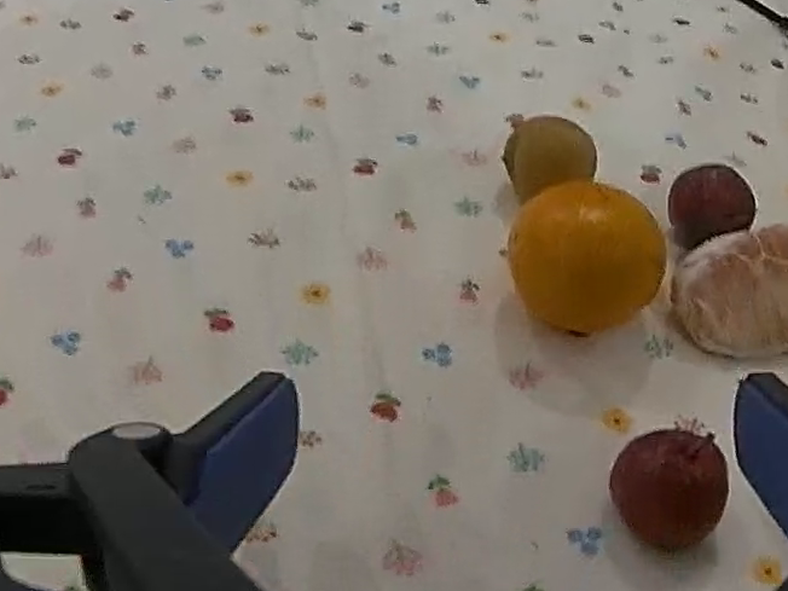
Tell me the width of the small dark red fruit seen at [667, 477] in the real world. 2.3cm
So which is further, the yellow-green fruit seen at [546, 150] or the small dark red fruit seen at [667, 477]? The yellow-green fruit
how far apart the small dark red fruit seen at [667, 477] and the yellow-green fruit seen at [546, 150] 10.7cm
